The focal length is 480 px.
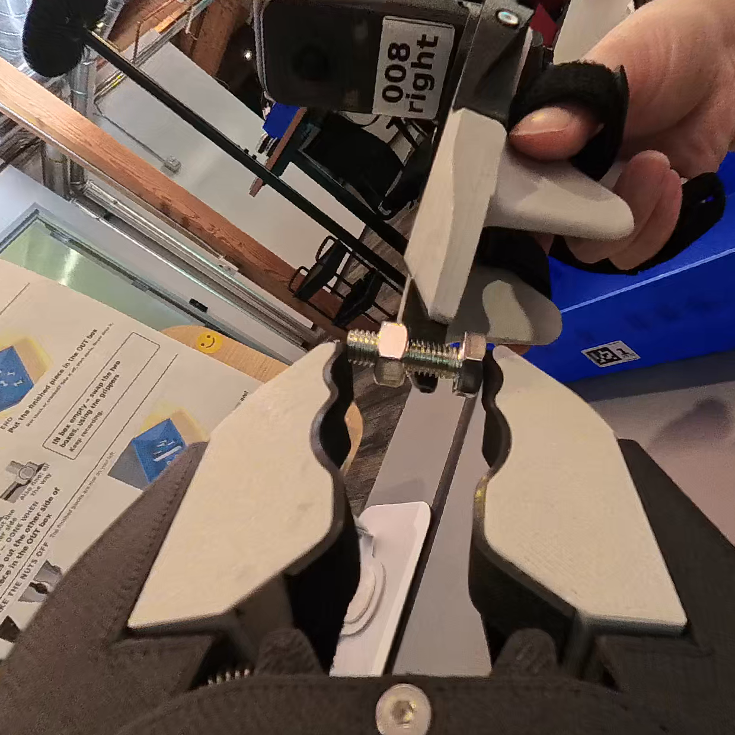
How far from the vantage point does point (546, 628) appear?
6.2 centimetres

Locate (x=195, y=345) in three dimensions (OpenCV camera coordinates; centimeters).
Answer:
(-16.9, -2.0, 51.1)

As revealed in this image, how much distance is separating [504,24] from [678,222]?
0.323 ft

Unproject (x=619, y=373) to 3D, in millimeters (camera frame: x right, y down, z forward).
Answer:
(233, 6, 411)

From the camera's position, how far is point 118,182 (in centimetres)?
294.5

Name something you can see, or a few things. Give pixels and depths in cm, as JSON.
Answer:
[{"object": "printed instruction sheet", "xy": [5, 430], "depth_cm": 44.0}, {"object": "nut", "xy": [392, 342], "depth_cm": 12.4}, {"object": "bolt", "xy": [435, 355], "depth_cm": 12.5}, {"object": "blue bin", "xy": [713, 306], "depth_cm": 29.9}]

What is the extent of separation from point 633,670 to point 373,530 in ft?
1.90

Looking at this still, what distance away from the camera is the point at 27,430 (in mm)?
443

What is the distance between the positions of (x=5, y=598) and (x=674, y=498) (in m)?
0.48

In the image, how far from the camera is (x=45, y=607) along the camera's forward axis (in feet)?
0.23

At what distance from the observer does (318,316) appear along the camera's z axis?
3.20 meters

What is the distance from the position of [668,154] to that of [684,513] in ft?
0.56

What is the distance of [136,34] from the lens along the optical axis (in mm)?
5078

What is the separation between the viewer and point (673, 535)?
2.66 inches

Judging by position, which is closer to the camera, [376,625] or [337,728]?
[337,728]

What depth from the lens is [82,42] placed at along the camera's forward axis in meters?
1.87
